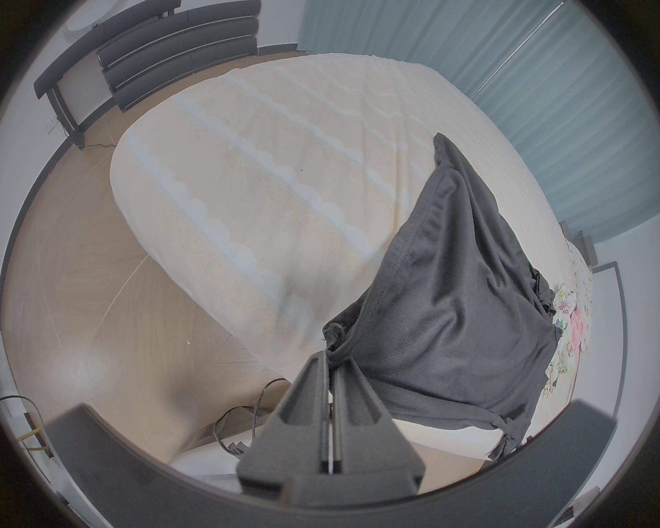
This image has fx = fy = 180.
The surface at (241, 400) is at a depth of 432 millimetres.
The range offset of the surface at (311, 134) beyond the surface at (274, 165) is 22 millimetres.
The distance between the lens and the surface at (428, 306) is 141 millimetres.
